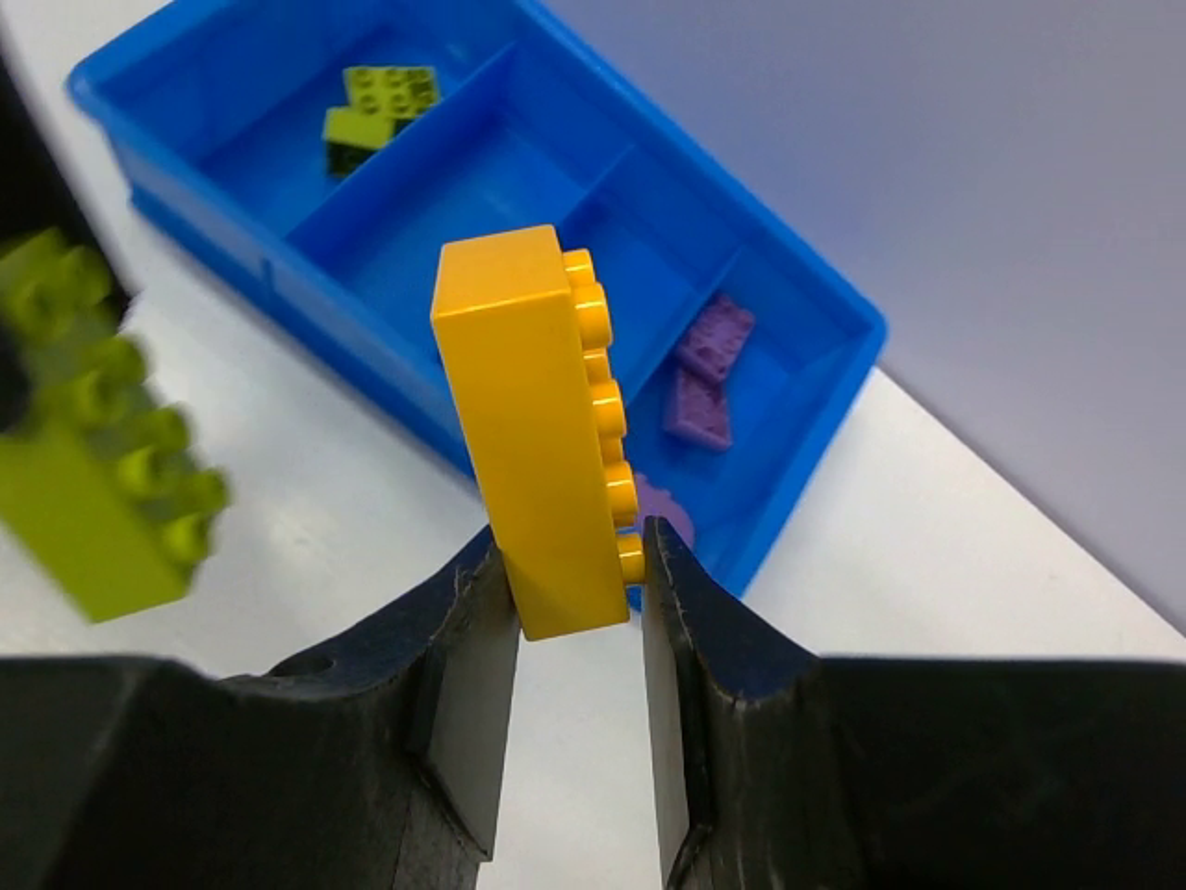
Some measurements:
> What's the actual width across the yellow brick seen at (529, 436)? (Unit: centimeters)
Around 2.4 centimeters, I'd say.
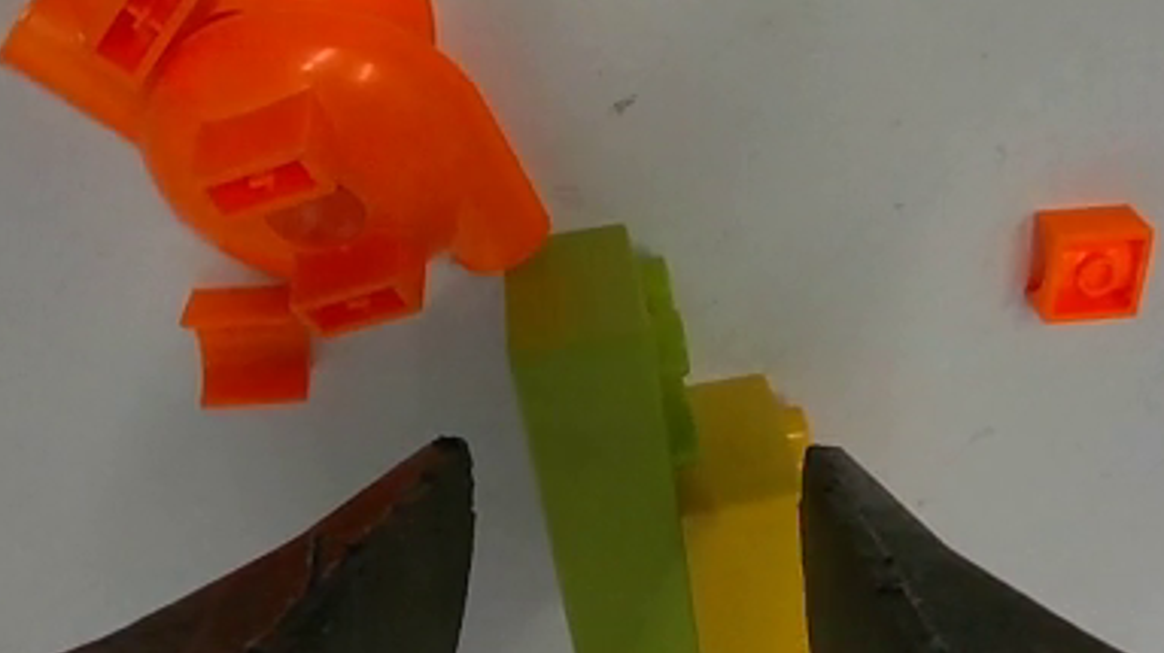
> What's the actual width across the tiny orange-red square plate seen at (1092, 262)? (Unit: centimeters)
Around 1.9 centimeters, I'd say.
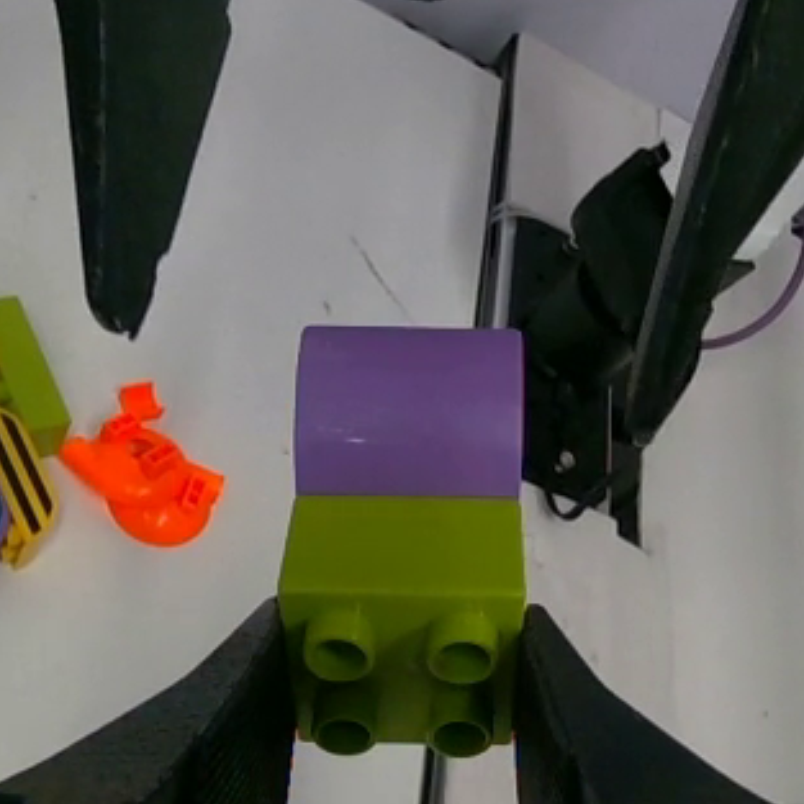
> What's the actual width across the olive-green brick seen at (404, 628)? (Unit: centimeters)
Around 3.0 centimeters, I'd say.
